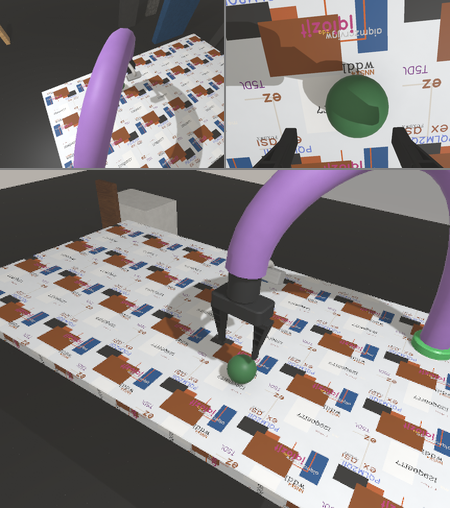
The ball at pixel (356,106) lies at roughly 13.9 centimetres from the camera.
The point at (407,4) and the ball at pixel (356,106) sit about 10.4 centimetres from each other.
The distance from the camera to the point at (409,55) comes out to 18.0 centimetres.
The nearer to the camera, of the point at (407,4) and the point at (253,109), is the point at (407,4).
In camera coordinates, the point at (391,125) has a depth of 20.7 centimetres.
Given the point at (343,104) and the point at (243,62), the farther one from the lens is the point at (243,62).
